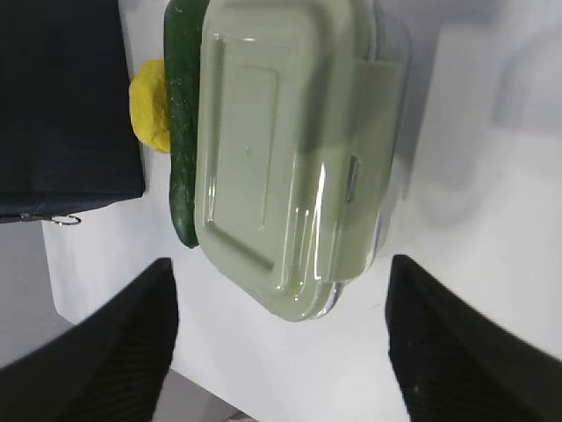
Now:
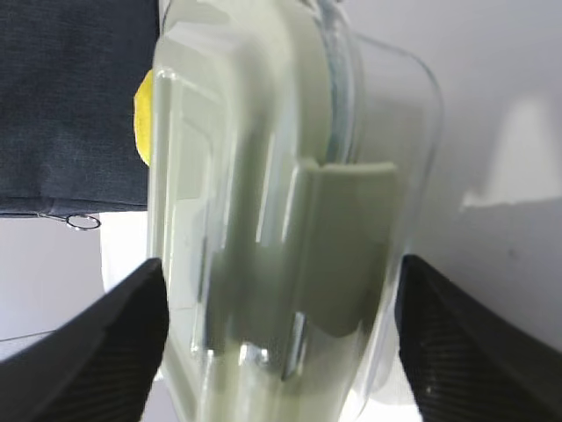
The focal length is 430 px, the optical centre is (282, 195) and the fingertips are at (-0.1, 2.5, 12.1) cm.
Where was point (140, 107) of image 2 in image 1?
[136, 95]
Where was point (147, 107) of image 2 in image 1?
[146, 93]
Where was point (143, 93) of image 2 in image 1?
[140, 83]
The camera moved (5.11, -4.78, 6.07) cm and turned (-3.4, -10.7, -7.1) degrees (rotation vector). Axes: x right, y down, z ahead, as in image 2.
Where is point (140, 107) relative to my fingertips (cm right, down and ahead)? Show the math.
In image 1: (136, 95)
Lens distortion: small
Without the rotation = (136, 95) rotated by (3.4, 10.7, 7.1) degrees = (234, 60)
Shift in x = 234 - 140 = 94 px
Pixels from centre = 234 - 282 = -48 px
Depth = (focal length * move right - pixels from centre * move ahead) / shift = (430 * 5.11 - (-48) * 6.07) / 94 = (2197.3 - (-291.36)) / 94 = 2488.66 / 94 = 26.5 cm
Right of the camera = (x - centre x) * depth / focal length = (140 - 282) * 26.5 / 430 = -8.8 cm
Down from the camera = (y - centre y) * depth / focal length = (107 - 195) * 26.5 / 430 = -5.4 cm
Offset = (right, down, depth) - fingertips = (-8.8, -5.4, 26.5) - (-0.1, 2.5, 12.1) = (-8.7, -7.9, 14.4) cm
Would closing now pinch that exact spot? no
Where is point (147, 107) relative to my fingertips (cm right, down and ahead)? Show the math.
In image 1: (146, 93)
Lens distortion: small
Without the rotation = (146, 93) rotated by (3.4, 10.7, 7.1) degrees = (243, 59)
Shift in x = 243 - 147 = 96 px
Pixels from centre = 243 - 282 = -39 px
Depth = (focal length * move right - pixels from centre * move ahead) / shift = (430 * 5.11 - (-39) * 6.07) / 96 = (2197.3 - (-236.73)) / 96 = 2434.03 / 96 = 25.4 cm
Right of the camera = (x - centre x) * depth / focal length = (147 - 282) * 25.4 / 430 = -8.0 cm
Down from the camera = (y - centre y) * depth / focal length = (107 - 195) * 25.4 / 430 = -5.2 cm
Offset = (right, down, depth) - fingertips = (-8.0, -5.2, 25.4) - (-0.1, 2.5, 12.1) = (-7.9, -7.7, 13.3) cm
Would closing now pinch that exact spot? no
